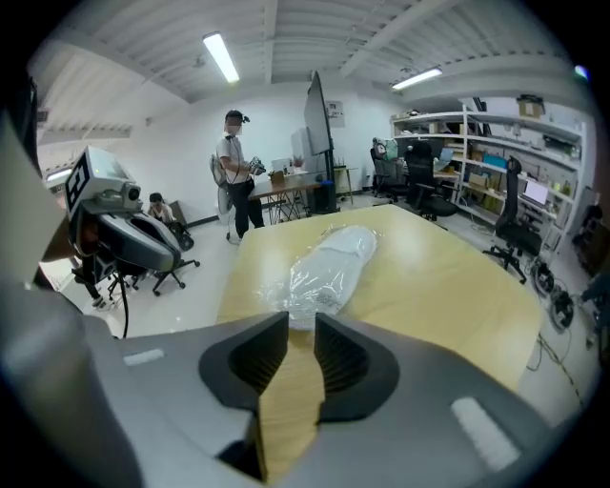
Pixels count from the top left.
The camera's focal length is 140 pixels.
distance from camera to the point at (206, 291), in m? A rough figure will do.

Roughly 1.3m.

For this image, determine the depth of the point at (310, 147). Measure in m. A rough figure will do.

Roughly 2.1m.

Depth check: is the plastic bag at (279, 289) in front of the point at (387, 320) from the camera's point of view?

No.

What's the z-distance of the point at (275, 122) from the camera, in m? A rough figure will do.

Roughly 2.4m.

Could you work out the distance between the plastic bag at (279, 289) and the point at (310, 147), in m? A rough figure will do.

Roughly 2.5m.

